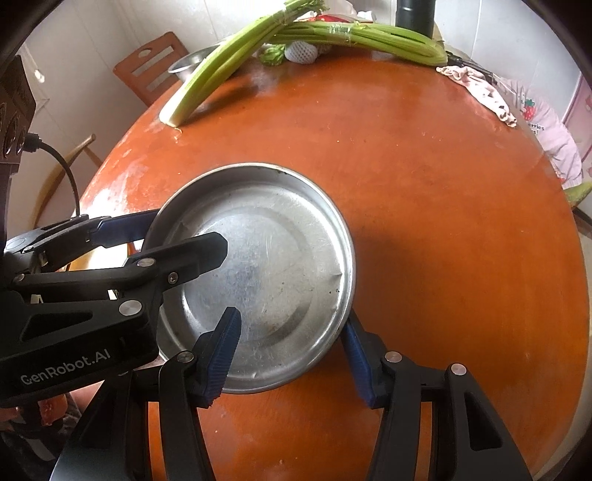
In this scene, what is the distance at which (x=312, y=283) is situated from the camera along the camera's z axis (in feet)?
0.423

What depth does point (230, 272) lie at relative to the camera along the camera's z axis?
0.460 feet

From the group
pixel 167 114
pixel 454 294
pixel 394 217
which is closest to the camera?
pixel 454 294

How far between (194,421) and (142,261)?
61 mm

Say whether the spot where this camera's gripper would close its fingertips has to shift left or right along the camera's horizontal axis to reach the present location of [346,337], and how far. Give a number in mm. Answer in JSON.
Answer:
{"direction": "right", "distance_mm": 25}

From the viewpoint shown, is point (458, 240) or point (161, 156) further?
point (161, 156)

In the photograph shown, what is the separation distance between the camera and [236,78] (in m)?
0.329

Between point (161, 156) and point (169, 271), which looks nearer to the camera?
point (169, 271)

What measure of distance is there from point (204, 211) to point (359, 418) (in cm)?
18.2

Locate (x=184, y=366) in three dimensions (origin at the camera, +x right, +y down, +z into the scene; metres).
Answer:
(-0.039, 0.041, 0.068)

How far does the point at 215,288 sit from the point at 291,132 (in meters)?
0.191

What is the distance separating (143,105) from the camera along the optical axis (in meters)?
0.858

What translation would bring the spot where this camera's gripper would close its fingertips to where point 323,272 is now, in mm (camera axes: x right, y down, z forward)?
(17, -26, -1)

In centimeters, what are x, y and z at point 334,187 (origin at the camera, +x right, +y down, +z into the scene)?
(3.8, -5.9, 19.5)

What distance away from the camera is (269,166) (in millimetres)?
132

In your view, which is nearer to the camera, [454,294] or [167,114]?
[454,294]

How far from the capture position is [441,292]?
0.480 feet

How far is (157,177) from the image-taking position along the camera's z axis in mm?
242

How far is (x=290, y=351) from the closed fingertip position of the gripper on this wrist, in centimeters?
2.1

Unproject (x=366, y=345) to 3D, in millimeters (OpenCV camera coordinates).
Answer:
(31, 38, 86)

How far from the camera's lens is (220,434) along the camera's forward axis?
0.125 meters

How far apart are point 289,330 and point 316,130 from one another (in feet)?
0.697

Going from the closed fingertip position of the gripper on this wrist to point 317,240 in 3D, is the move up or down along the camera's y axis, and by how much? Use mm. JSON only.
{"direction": "up", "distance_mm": 44}

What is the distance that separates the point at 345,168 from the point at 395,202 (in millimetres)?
58

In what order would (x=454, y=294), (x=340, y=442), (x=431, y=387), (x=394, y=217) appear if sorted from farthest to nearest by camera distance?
(x=394, y=217) > (x=454, y=294) > (x=340, y=442) > (x=431, y=387)

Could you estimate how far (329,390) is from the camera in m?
0.132

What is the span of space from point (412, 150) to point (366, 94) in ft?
0.425
